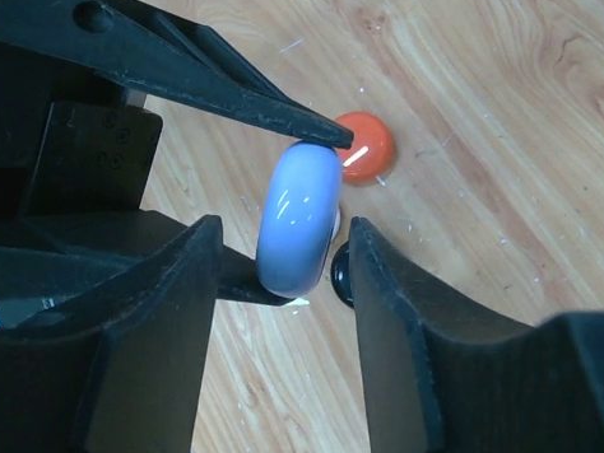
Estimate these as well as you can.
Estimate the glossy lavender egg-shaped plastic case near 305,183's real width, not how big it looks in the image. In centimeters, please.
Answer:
Approximately 2.0 cm.
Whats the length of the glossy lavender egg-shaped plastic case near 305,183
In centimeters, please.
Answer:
Approximately 4.5 cm.
